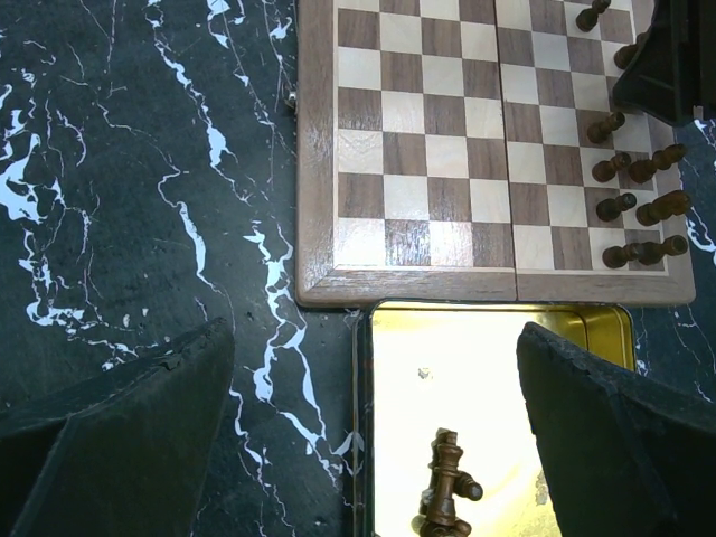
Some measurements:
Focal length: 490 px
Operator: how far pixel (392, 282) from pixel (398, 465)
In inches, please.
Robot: Estimated: 4.6 inches.
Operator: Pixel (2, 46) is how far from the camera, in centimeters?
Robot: Maybe 32.3 centimeters.
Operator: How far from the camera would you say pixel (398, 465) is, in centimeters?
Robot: Around 30.4 centimeters.
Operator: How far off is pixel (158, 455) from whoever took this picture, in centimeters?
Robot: Depth: 10.0 centimeters.
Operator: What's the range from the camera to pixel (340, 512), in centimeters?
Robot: 29.7 centimeters.
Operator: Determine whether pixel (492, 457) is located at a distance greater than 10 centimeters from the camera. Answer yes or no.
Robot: Yes
